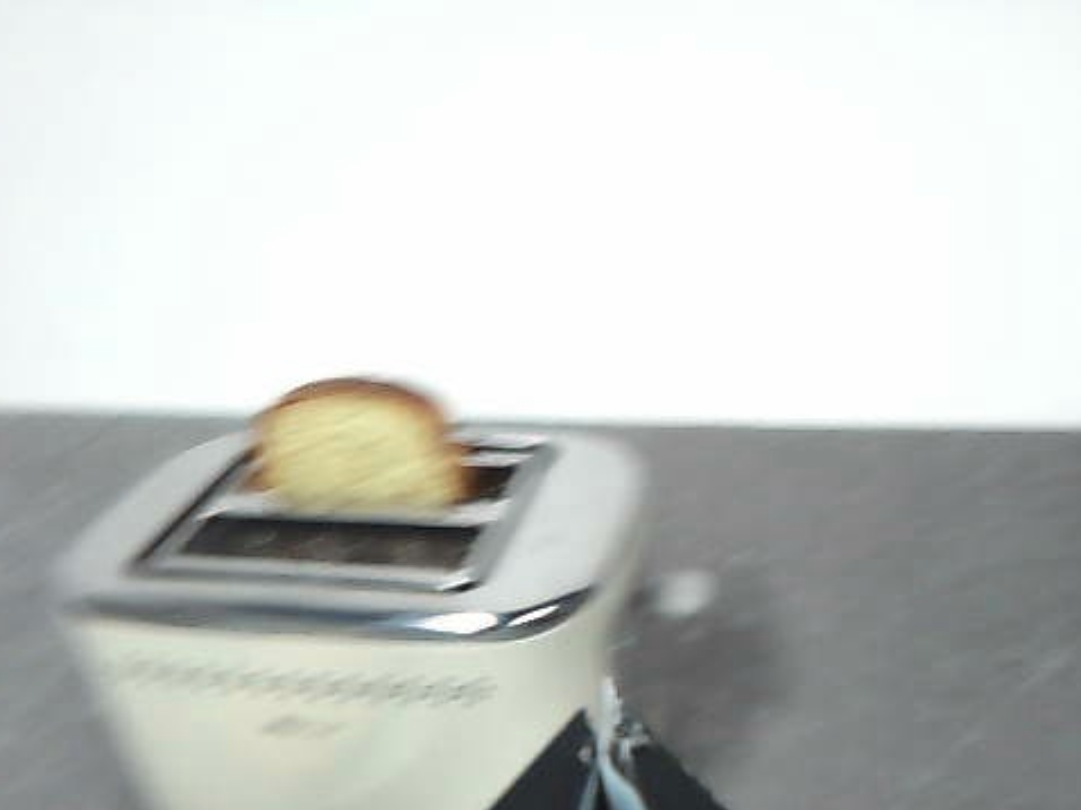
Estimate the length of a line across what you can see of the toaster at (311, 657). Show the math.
Physical size ≈ 22.6 cm
Opposite edges: (81, 660), (610, 655)
Size in the image = √((610 - 81)² + (660 - 655)²) = 529 px
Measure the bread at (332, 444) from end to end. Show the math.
Physical size ≈ 9.2 cm
Opposite edges: (256, 444), (455, 444)
Size in the image = 455 - 256 = 199 px
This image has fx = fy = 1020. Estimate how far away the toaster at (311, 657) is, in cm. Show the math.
Depth = focal length · physical size / size in the image = 1020 · 22.6 / 529 = 43.6 cm
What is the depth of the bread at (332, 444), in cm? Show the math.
Depth = focal length · physical size / size in the image = 1020 · 9.2 / 199 = 47.2 cm
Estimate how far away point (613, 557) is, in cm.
41.9
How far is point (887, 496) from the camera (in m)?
0.74
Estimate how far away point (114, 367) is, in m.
0.96
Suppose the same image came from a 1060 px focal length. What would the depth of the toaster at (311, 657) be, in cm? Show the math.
Depth = focal length · physical size / size in the image = 1060 · 22.6 / 529 = 45.3 cm
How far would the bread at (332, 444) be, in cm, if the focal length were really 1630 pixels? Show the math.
Depth = focal length · physical size / size in the image = 1630 · 9.2 / 199 = 75.4 cm
